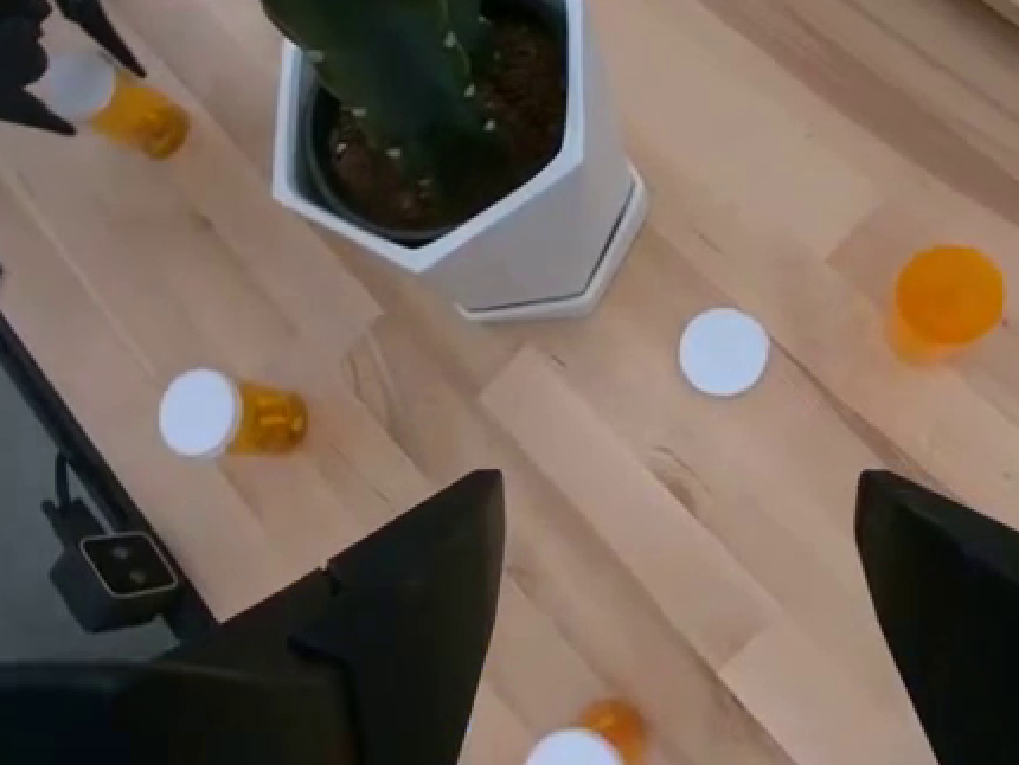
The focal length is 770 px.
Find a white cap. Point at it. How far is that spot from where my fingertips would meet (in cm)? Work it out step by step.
Where the fingertips would meet: pixel (691, 498), depth ≈ 10.9 cm
White cap: pixel (200, 406), depth ≈ 38.5 cm
Forward = object depth - fingertip depth = 38.5 - 10.9 = 27.6 cm
Right of the fingertips ≈ -22.2 cm
Down from the fingertips ≈ 0.1 cm
Straight-line distance = √(forward² + right² + down²) = √(27.6² + (-22.2)² + 0.1²) = 35.4 cm
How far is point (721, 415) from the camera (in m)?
0.391
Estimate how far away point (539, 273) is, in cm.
35.2
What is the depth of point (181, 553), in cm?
45.1
